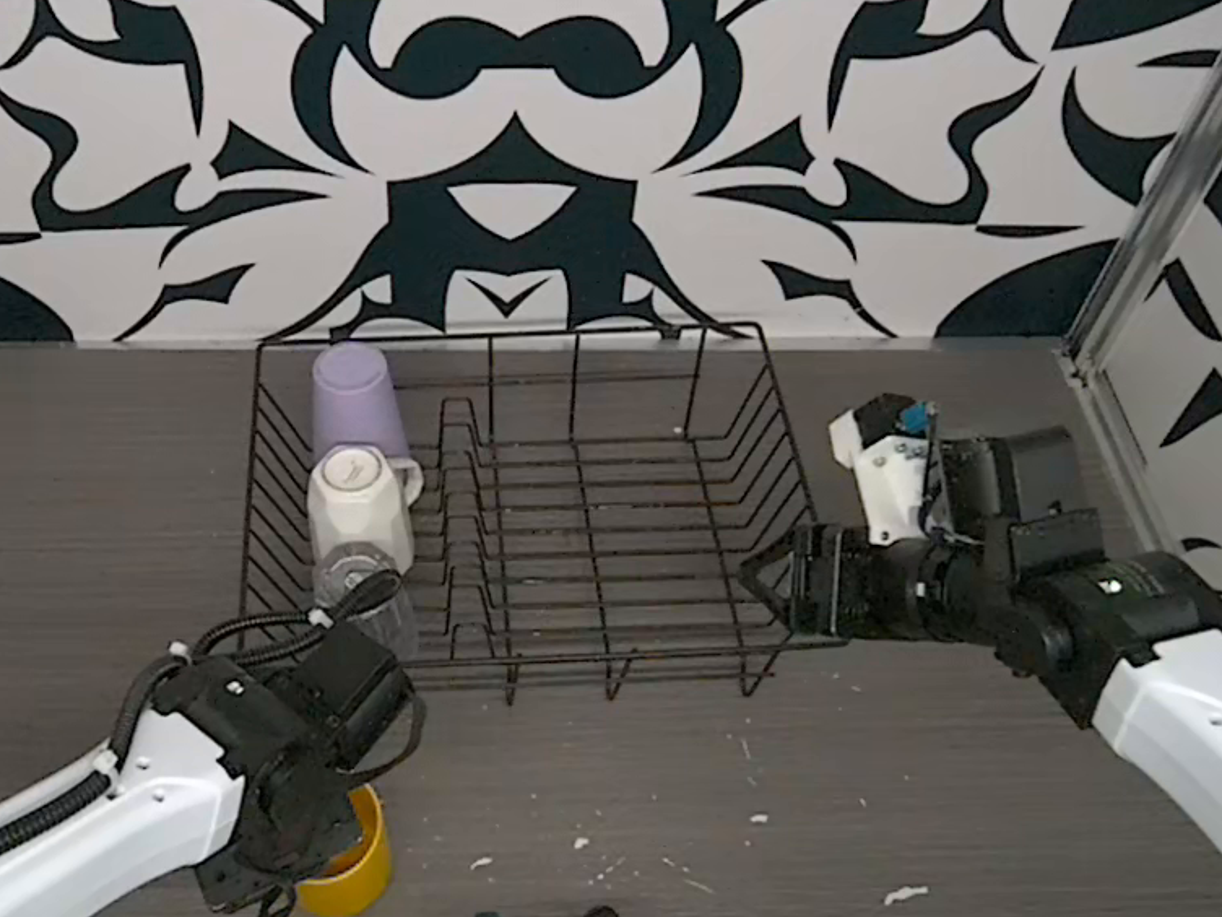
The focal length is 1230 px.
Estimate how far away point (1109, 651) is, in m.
0.548
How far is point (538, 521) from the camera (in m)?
1.079
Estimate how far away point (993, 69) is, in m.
1.047
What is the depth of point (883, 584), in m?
0.709
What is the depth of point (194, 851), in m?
0.578
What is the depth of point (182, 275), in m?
1.215
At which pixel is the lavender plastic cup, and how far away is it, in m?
(355, 386), 0.995 m
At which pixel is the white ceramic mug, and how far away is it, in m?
(353, 491), 0.951 m
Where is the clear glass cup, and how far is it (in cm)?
(338, 568), 93.9 cm
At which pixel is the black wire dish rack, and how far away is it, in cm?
(595, 508), 108.0 cm
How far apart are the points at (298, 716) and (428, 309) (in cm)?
71.1
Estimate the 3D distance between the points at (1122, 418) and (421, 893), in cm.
85.5
